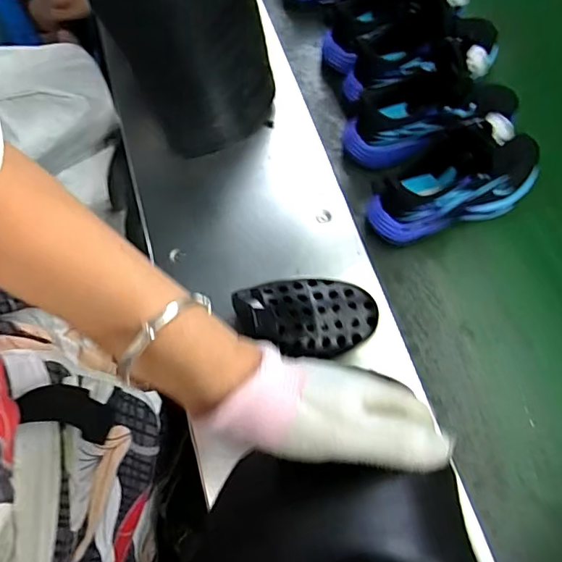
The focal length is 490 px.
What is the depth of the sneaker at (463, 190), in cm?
55.0
